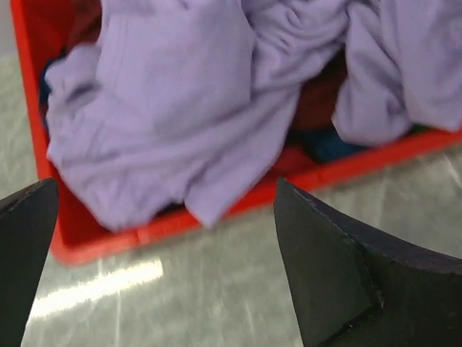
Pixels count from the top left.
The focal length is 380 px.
Operator: is the lavender cloth located at (171, 111) left or right of the red crate located at (41, 10) in this picture?
Robot: Right.
Operator: As seen in the frame, should the red crate located at (41, 10) be carried up or down to reach the lavender cloth located at (171, 111)?
Robot: Down.
Operator: Camera-relative depth: does the red crate located at (41, 10) move closer or farther to get to the lavender cloth located at (171, 111)?
Robot: Closer.
